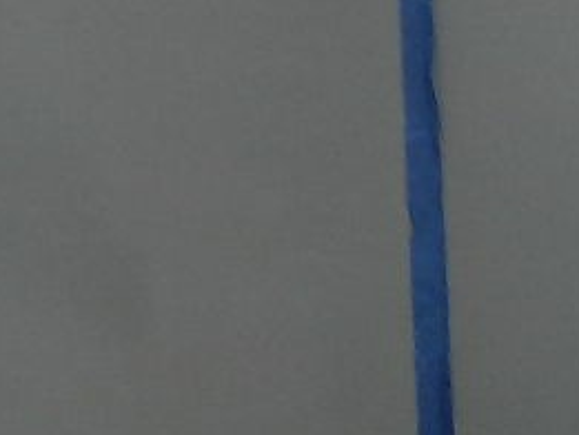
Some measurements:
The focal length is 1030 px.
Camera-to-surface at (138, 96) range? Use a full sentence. Seen from the camera, the surface at (138, 96) lies at a depth of 0.280 meters.
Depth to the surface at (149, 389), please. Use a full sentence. Looking through the camera, the surface at (149, 389) is about 0.282 meters away.
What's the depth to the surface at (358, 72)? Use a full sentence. From the look of it, the surface at (358, 72) is 0.282 meters from the camera.
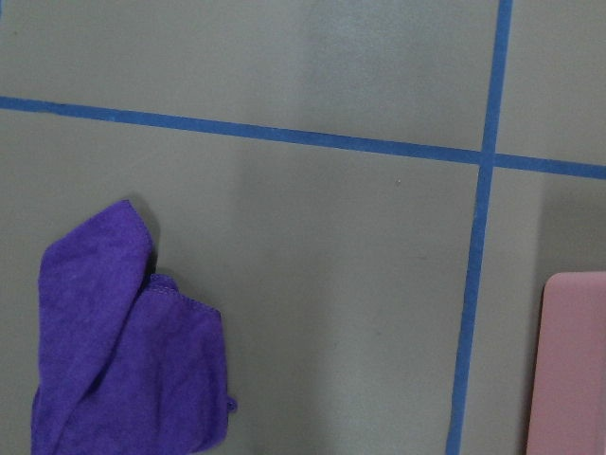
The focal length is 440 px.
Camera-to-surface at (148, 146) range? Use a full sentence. Seen from the camera, the surface at (148, 146) lies at a depth of 0.341 meters.
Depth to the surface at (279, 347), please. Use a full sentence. Looking through the camera, the surface at (279, 347) is about 0.329 meters away.
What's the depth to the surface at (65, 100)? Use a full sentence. From the look of it, the surface at (65, 100) is 0.347 meters from the camera.
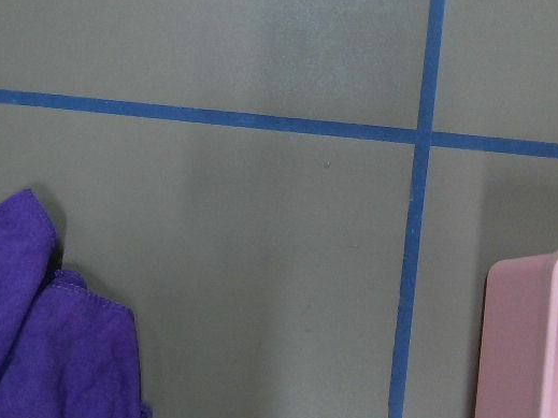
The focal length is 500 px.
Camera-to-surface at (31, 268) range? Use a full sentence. Seen from the camera, the surface at (31, 268) lies at a depth of 0.306 meters.
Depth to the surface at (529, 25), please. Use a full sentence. Looking through the camera, the surface at (529, 25) is about 0.343 meters away.
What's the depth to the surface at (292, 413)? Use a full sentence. From the look of it, the surface at (292, 413) is 0.331 meters from the camera.
